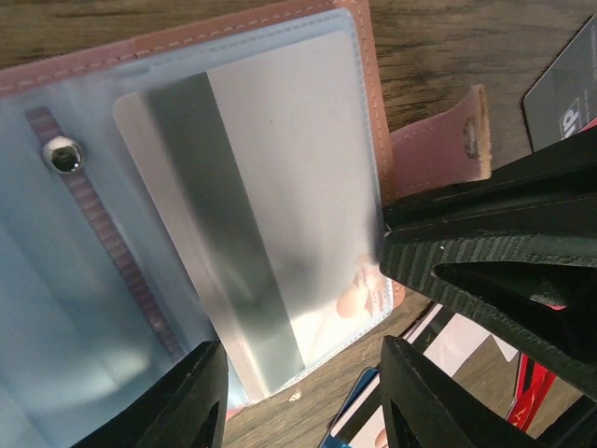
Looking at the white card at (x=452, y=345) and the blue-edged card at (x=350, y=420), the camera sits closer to the blue-edged card.
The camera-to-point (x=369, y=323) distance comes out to 4.8 inches.
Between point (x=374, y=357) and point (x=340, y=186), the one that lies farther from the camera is point (x=374, y=357).
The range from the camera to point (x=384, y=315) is 4.9 inches.
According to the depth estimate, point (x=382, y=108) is 4.1 inches from the camera.
